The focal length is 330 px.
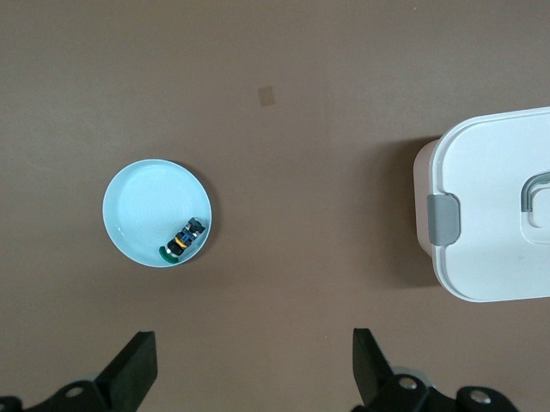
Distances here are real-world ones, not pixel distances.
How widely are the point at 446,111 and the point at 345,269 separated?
0.31m

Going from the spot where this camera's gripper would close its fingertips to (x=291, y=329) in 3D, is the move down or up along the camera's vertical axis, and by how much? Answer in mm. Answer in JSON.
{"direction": "down", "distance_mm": 154}

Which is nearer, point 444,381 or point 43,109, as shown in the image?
point 43,109

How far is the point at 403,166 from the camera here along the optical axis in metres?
0.55

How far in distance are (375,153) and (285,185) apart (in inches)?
6.20

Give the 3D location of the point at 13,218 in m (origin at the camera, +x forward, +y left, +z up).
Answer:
(0.584, 0.468, -0.015)

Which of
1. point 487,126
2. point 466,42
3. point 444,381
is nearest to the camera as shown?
point 487,126

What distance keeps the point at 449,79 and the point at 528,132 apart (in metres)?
0.18

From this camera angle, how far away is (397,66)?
52.3 centimetres

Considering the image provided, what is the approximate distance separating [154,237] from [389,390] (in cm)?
54.0

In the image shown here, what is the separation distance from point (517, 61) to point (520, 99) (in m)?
0.06

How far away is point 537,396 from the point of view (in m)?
0.61

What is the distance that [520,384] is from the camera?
1.987 feet

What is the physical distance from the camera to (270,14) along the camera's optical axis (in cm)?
51.6

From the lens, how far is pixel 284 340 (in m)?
0.60

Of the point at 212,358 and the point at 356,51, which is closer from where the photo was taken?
the point at 356,51

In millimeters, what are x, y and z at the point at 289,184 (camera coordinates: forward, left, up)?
(559, -19, 41)

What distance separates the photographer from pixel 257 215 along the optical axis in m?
0.57

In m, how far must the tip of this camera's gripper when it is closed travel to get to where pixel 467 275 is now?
0.36

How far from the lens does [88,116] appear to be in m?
0.55

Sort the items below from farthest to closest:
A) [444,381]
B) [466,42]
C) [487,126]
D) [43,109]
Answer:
[444,381] → [43,109] → [466,42] → [487,126]

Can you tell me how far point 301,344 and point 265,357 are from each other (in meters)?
0.07

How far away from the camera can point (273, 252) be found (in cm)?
57.9

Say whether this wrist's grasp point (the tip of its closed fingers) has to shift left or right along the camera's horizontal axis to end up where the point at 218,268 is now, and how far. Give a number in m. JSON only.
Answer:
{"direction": "left", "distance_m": 0.093}

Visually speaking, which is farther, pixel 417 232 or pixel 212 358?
pixel 212 358

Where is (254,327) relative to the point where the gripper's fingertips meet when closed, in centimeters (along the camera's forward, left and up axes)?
(43.9, 3.1, -15.2)

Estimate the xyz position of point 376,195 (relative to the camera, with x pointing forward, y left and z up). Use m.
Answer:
(0.557, -0.166, 0.024)
